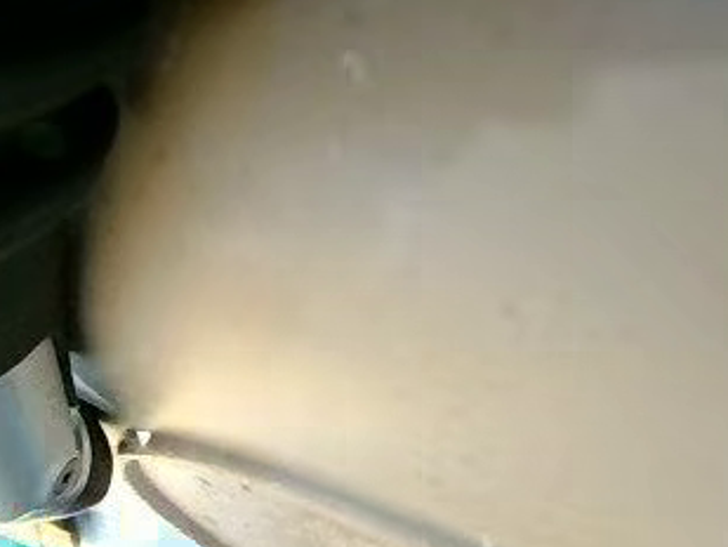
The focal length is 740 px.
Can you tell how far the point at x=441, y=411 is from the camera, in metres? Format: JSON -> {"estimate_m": 0.069}
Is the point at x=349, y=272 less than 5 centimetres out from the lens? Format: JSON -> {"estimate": false}
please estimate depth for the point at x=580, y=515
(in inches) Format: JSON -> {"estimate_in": 2.7}
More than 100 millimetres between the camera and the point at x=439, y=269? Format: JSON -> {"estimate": false}
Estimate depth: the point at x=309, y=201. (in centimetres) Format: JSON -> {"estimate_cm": 7.0}
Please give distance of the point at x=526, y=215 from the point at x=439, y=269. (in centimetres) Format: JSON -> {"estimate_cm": 0.8}
